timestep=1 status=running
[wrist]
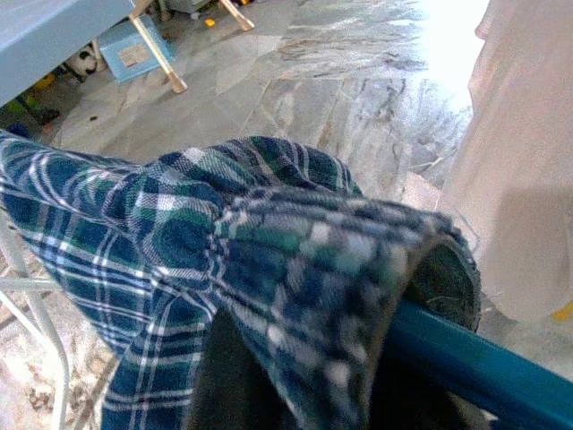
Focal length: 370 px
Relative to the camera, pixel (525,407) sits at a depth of six centimetres.
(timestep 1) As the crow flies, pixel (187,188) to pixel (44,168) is eight centimetres.
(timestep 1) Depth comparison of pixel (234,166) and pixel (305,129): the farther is pixel (305,129).
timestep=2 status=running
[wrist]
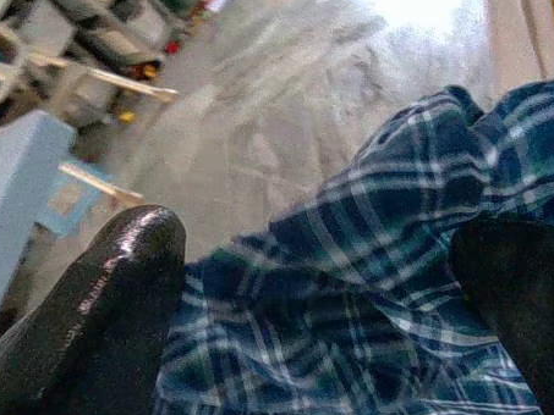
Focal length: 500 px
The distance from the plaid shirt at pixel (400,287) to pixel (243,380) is four centimetres.
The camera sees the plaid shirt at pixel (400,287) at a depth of ten centimetres.
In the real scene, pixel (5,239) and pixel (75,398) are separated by fifty-four centimetres, point to point.
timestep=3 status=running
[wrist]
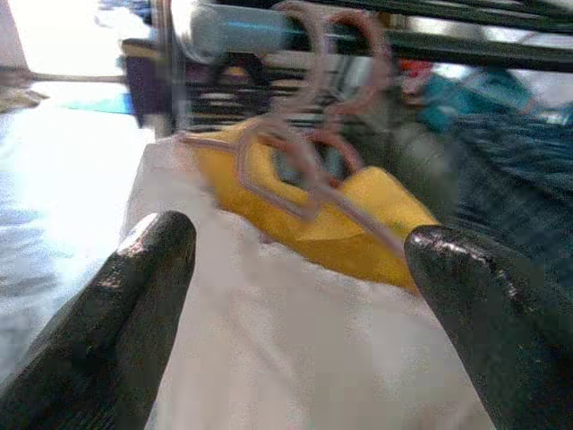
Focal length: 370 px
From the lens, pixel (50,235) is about one hundred five centimetres away.
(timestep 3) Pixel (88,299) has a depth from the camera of six centimetres.
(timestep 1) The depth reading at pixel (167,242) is eight centimetres.
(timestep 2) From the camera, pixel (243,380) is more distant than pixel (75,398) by five centimetres.
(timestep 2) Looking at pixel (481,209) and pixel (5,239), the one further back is pixel (5,239).
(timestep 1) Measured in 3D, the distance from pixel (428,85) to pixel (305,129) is forty-six centimetres.
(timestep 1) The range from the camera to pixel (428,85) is one hundred twenty-six centimetres.
